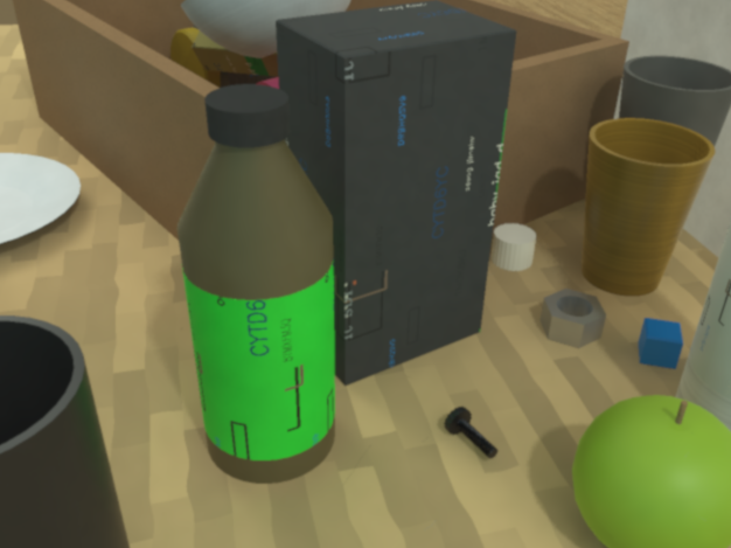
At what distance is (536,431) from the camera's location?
0.37 metres

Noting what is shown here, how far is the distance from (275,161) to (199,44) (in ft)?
1.32

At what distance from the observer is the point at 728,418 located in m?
0.34

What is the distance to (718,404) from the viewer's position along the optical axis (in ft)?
1.12

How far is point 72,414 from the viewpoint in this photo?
0.23m

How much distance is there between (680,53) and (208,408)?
940 mm

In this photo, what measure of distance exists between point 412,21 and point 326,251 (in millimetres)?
126

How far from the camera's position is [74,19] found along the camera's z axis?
21.51 inches

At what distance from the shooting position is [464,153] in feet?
1.20

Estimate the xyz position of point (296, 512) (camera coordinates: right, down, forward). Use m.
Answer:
(-0.030, 0.104, 0.332)

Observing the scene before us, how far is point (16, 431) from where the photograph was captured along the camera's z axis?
0.927 feet

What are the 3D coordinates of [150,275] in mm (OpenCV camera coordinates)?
(-136, 1, 490)

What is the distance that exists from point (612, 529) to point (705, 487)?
0.127ft

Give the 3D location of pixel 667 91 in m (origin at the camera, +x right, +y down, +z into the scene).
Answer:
(0.189, -0.114, 0.468)

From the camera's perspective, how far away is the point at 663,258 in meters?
0.46

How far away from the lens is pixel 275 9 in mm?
524

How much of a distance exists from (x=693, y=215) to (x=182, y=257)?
925 millimetres
